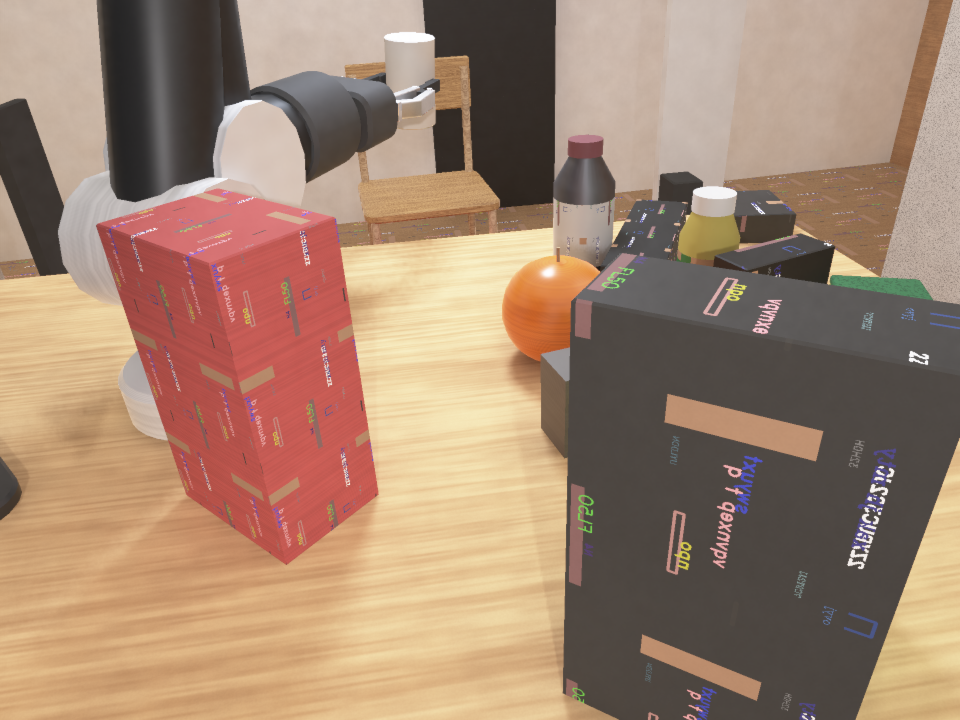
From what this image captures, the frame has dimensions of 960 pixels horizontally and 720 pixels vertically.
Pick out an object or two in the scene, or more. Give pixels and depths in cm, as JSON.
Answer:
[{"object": "bottle", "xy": [584, 202], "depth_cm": 59.3}]

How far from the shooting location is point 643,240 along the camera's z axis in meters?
0.614

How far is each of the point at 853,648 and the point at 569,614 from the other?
0.094m

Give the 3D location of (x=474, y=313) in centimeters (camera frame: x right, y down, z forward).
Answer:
(-0.5, -3.9, 58.7)

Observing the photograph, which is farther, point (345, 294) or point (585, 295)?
point (345, 294)

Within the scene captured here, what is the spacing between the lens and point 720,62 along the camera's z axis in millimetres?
2057

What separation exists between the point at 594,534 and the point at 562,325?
0.247 meters

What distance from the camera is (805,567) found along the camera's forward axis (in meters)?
0.196

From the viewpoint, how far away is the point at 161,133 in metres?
0.387

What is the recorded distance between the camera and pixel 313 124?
500 millimetres

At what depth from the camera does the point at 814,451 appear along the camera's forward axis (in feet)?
0.585

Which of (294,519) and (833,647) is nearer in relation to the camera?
(833,647)

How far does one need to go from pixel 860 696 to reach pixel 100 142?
360.8cm

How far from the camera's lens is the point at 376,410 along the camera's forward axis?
468mm

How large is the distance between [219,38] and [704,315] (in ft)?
1.150

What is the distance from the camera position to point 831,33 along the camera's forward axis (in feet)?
11.786

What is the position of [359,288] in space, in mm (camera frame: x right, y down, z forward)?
(-111, -66, 644)

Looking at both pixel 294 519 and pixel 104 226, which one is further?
pixel 294 519
